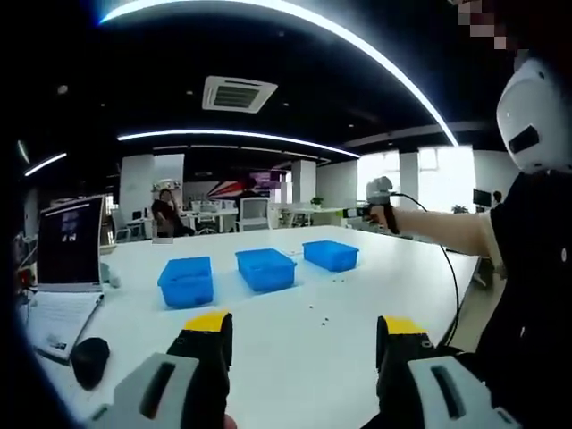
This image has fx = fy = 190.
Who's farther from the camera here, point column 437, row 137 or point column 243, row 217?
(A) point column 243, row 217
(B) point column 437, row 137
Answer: B
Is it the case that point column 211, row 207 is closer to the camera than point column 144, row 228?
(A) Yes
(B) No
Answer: B
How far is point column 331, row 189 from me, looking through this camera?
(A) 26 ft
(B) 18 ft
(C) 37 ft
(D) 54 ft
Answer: B
